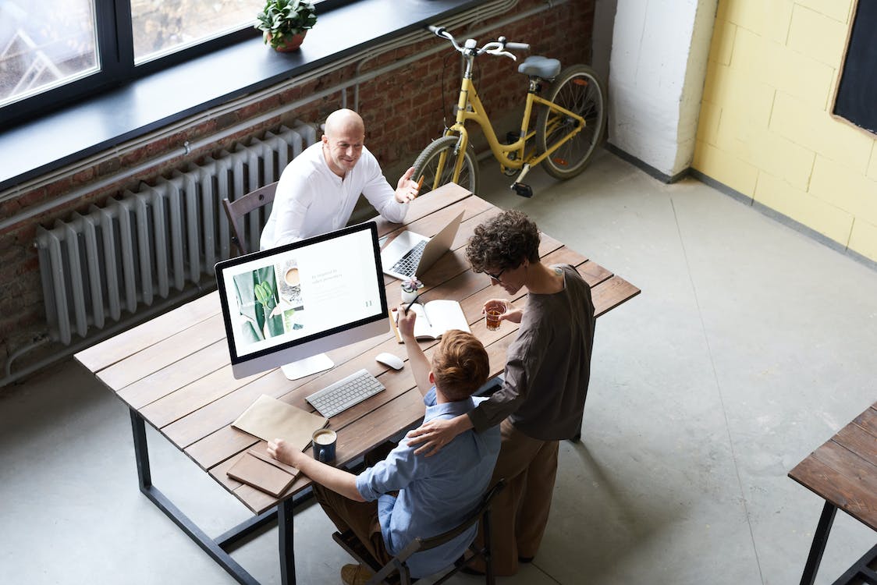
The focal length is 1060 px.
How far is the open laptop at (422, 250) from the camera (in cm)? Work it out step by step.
Edge pixels: (384, 272), (464, 210)
True span: about 41.5 cm
Span in pixels = sqrt((464 - 384)^2 + (272 - 210)^2) = 101 px
Depth = focal length * true span / span in pixels = 1060 * 41.5 / 101 = 435.5 cm
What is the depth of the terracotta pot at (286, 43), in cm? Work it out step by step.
Edge pixels: (271, 46), (307, 33)
True span: about 19.1 cm
Span in pixels = sqrt((307 - 271)^2 + (46 - 33)^2) = 38 px
Depth = focal length * true span / span in pixels = 1060 * 19.1 / 38 = 532.8 cm
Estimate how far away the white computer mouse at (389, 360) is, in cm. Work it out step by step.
Edge pixels: (377, 355), (403, 367)
True span: about 10.7 cm
Span in pixels = sqrt((403 - 377)^2 + (367 - 355)^2) = 29 px
Depth = focal length * true span / span in pixels = 1060 * 10.7 / 29 = 391.1 cm
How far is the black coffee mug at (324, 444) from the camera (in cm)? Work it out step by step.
Edge pixels: (324, 428), (324, 463)
True span: about 11.5 cm
Span in pixels = 463 - 428 = 35 px
Depth = focal length * true span / span in pixels = 1060 * 11.5 / 35 = 348.3 cm
